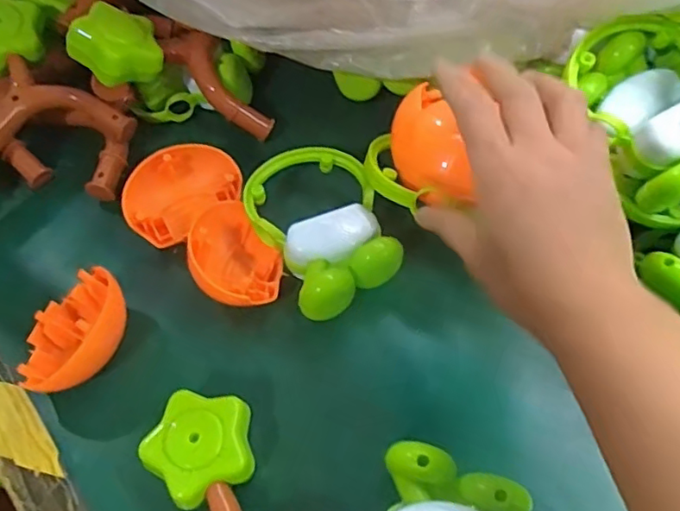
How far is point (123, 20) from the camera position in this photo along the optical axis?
1.470 feet

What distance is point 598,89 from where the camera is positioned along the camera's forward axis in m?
0.393

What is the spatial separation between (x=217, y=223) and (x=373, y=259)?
0.125 m

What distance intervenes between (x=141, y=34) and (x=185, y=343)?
0.774ft

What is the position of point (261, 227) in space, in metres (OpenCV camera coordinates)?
(-0.058, -0.020, 0.437)

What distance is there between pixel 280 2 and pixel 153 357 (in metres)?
0.266

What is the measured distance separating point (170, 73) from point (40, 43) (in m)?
0.112

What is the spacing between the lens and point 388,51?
44.0 centimetres

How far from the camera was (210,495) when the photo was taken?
35.5cm

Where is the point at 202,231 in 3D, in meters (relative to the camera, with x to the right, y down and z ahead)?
(-0.098, -0.017, 0.427)

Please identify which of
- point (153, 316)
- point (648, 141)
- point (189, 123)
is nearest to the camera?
point (648, 141)

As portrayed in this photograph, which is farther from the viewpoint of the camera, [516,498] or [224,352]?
[224,352]

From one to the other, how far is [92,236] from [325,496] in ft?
0.925

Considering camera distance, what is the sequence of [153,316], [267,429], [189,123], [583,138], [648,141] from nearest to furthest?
1. [583,138]
2. [648,141]
3. [267,429]
4. [153,316]
5. [189,123]

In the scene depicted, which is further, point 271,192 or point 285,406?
point 271,192

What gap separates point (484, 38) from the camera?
0.430m

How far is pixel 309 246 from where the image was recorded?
0.426 m

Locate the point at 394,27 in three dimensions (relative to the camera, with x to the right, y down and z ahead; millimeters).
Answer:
(40, -165, 433)

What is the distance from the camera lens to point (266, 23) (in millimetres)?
420

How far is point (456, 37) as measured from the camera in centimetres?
43.4

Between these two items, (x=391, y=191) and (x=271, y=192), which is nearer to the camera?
(x=391, y=191)

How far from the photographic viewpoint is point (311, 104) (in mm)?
595

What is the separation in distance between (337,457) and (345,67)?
28.4cm
